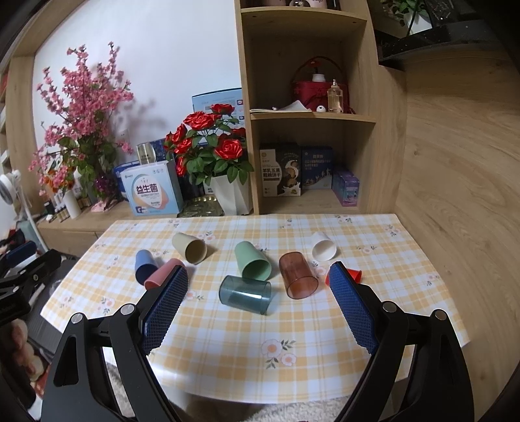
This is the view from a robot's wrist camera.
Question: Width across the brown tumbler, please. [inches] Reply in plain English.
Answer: My estimate is 2.3 inches.

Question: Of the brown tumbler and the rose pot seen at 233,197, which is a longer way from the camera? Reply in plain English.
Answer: The farther one is the rose pot.

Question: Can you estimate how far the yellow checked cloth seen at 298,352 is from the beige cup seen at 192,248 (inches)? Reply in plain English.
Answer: That's roughly 14.9 inches.

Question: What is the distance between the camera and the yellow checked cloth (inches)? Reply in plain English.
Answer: It's 11.6 inches away.

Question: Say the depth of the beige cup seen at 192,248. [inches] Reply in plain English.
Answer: It's 20.8 inches away.

